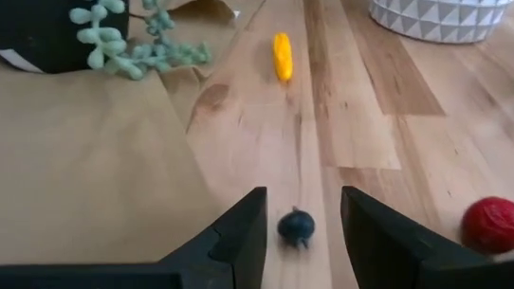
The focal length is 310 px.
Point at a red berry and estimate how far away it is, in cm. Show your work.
Pixel: (495, 223)
Edge pixels: (495, 197), (495, 253)
Span in the image = 253 - 197 = 56 px
Real span ~ 2.2 cm
Depth = focal length * real span / span in the image = 310 * 2.2 / 56 = 12.2 cm
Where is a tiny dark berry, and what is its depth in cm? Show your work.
Pixel: (297, 223)
Edge pixels: (288, 244), (303, 211)
Span in the image = sqrt((303 - 288)**2 + (244 - 211)**2) = 36 px
Real span ~ 1.5 cm
Depth = focal length * real span / span in the image = 310 * 1.5 / 36 = 12.9 cm
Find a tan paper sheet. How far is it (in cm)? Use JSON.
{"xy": [88, 189], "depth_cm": 13.7}
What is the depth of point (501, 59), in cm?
26.5
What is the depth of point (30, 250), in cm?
11.5
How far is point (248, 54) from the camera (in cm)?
24.8
